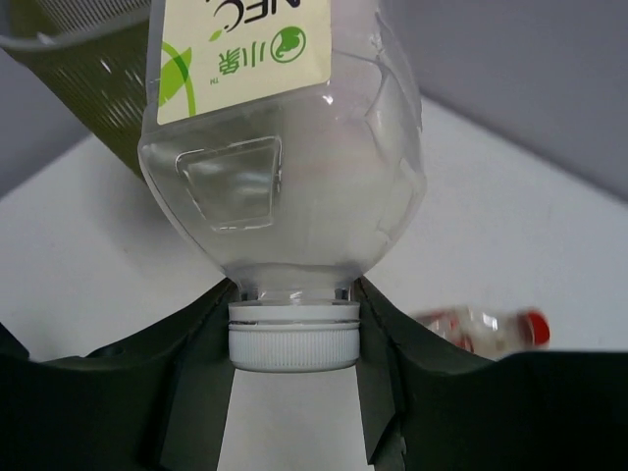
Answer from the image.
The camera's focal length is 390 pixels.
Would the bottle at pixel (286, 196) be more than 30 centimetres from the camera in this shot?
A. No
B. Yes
A.

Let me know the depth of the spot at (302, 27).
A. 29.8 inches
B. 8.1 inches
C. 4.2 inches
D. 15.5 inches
C.

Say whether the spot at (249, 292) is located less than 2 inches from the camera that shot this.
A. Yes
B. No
B.

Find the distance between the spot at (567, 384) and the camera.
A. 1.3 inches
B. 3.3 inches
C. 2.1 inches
A.

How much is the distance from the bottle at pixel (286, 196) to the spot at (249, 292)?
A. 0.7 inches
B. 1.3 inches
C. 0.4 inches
B.

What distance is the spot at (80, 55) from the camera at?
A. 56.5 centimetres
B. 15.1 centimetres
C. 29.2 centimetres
C.

